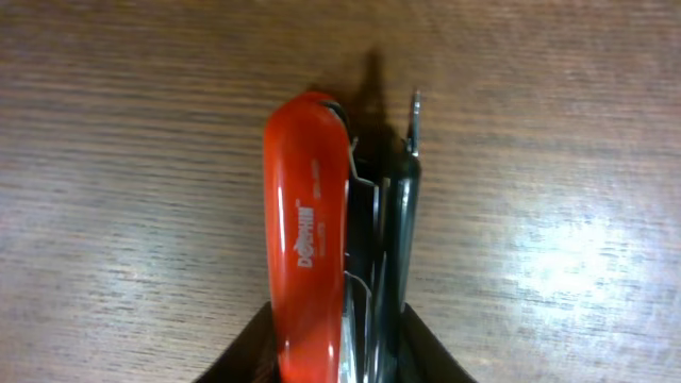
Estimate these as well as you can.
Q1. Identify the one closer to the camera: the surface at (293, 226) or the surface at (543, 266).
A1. surface at (293, 226)

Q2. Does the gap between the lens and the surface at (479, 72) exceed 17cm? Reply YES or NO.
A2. NO.

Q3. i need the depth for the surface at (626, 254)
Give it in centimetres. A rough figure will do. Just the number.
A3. 9

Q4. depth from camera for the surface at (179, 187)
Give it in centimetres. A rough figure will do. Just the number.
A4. 9

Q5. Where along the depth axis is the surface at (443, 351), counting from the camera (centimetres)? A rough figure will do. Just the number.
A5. 7

